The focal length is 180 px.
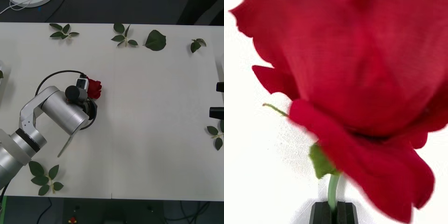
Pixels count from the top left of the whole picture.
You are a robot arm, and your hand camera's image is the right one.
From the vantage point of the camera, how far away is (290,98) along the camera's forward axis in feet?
0.334

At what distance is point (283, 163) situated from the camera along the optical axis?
0.101 metres

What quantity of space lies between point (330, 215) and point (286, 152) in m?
0.041

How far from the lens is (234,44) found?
0.338 ft

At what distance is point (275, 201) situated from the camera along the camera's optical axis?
3.94 inches

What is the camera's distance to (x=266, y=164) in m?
0.101

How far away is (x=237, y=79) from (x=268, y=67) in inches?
0.80

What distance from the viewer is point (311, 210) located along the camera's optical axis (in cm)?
9.3

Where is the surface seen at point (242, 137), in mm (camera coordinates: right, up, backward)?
(-52, -14, -101)

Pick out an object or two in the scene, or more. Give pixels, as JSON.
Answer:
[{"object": "rose", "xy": [364, 74]}]

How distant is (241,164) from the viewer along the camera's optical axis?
0.101 meters

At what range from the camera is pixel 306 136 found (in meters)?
0.102

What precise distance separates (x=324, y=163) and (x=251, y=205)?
4.7 cm

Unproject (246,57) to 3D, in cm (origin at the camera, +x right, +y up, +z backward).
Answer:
(-5.1, 3.1, -10.3)

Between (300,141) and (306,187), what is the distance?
2.6 cm
